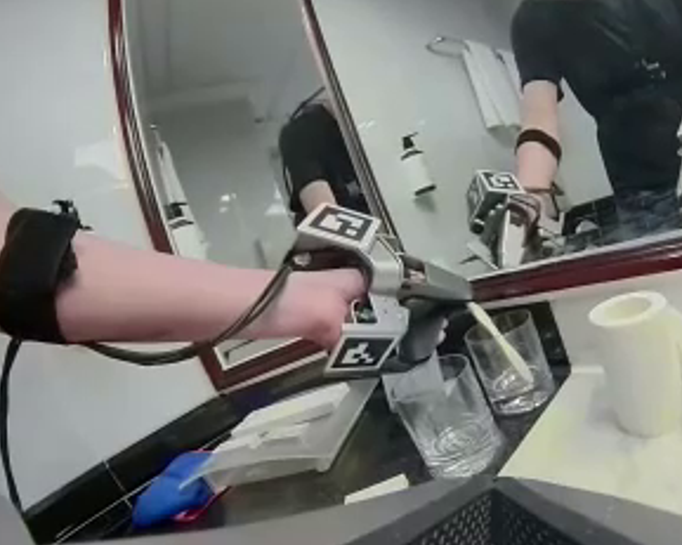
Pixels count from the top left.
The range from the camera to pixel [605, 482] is 17 cm.
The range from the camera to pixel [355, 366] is 31 cm.
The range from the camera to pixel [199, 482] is 48 cm.
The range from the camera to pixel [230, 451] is 49 cm.
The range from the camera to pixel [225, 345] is 66 cm.
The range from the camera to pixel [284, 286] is 31 cm.
